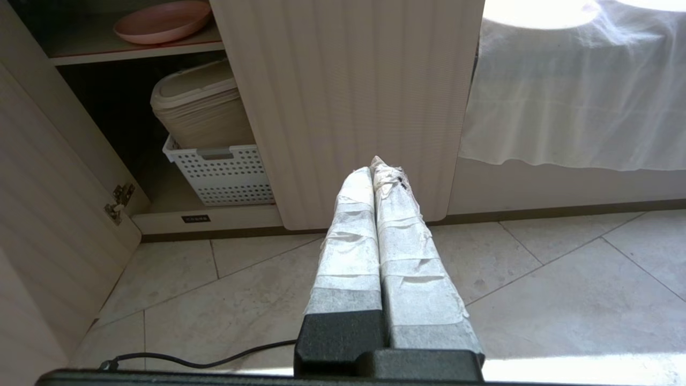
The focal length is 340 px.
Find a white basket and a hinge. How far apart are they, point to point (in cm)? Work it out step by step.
White basket: at (222, 170), depth ≈ 82.7 cm
Hinge: at (122, 193), depth ≈ 83.6 cm
Offset across the image ≈ 25.9 cm
Depth offset = 83.6 - 82.7 = 0.9 cm
Total distance = sqrt(offset across the image^2 + depth offset^2) = sqrt(25.9^2 + 0.9^2) = 25.9 cm
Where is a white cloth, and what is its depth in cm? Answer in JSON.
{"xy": [577, 105], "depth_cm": 63.7}
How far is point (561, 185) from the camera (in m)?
0.797
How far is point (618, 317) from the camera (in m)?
0.698
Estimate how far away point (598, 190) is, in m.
0.812
